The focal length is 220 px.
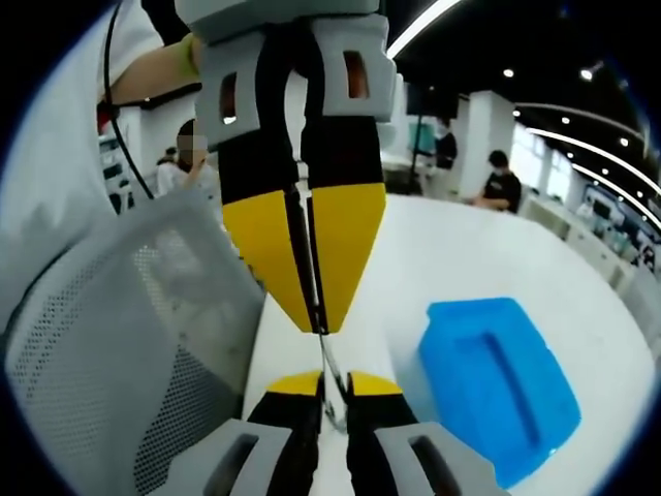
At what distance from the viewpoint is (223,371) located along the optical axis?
0.530 ft

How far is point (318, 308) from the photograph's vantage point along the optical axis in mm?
68

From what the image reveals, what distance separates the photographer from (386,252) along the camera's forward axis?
1.176ft

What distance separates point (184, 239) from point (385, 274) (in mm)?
256

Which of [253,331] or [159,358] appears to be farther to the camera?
[253,331]

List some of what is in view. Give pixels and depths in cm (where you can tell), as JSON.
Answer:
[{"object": "container", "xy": [501, 381], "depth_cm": 14.7}, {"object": "tweezers", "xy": [324, 353]}]

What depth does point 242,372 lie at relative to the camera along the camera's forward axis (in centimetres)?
18.3

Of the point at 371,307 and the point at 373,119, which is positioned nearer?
the point at 373,119

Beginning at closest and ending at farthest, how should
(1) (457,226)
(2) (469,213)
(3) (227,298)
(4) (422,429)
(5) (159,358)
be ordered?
(4) (422,429) < (5) (159,358) < (3) (227,298) < (1) (457,226) < (2) (469,213)

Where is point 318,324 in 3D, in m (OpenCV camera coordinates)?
(-0.005, 0.020, 0.070)

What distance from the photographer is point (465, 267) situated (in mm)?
335

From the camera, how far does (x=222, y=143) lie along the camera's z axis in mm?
54

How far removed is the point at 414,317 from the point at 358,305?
67 millimetres

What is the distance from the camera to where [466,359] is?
178 mm

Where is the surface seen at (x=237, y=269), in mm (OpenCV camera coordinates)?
(-106, 6, 224)

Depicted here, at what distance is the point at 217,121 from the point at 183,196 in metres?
0.159

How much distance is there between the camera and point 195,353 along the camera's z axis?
0.141 m

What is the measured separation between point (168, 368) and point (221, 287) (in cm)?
10.1
